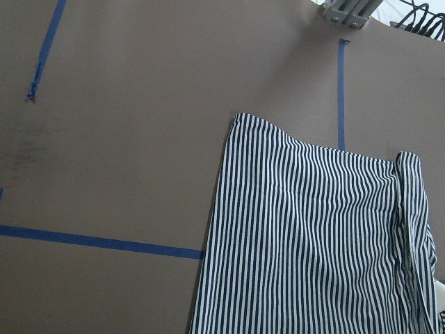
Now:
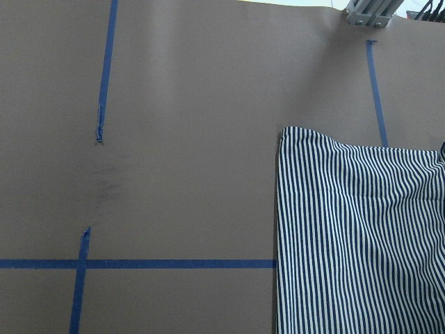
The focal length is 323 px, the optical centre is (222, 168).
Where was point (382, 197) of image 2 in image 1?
[328, 200]
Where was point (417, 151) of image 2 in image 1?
[373, 159]
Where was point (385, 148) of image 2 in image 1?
[340, 151]
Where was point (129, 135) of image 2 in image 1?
[66, 96]
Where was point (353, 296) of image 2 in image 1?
[280, 299]
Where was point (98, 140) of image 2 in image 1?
[29, 96]
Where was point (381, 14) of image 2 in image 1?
[358, 14]
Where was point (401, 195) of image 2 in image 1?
[348, 201]
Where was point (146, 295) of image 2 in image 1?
[52, 270]
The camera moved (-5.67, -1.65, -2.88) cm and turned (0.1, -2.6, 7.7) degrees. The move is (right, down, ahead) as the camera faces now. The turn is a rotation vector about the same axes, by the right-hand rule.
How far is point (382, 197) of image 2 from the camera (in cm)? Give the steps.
In image 1: (328, 200)
Lens distortion: small
Without the rotation = (328, 200) rotated by (-0.1, 2.6, -7.7) degrees = (348, 185)
Shift in x = 348 − 382 = -34 px
Pixels from centre = 348 − 222 = 126 px
Depth = (focal length × move right − pixels from centre × move ahead) / shift = (323 × (-5.67) − 126 × (-2.88)) / (-34) = (-1831.41 − (-362.88)) / (-34) = -1468.53 / (-34) = 43.2 cm
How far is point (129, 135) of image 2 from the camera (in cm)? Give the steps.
In image 1: (66, 96)
Lens distortion: small
Without the rotation = (66, 96) rotated by (-0.1, 2.6, -7.7) degrees = (76, 118)
Shift in x = 76 − 129 = -53 px
Pixels from centre = 76 − 222 = -146 px
Depth = (focal length × move right − pixels from centre × move ahead) / shift = (323 × (-5.67) − (-146) × (-2.88)) / (-53) = (-1831.41 − 420.48) / (-53) = -2251.89 / (-53) = 42.5 cm
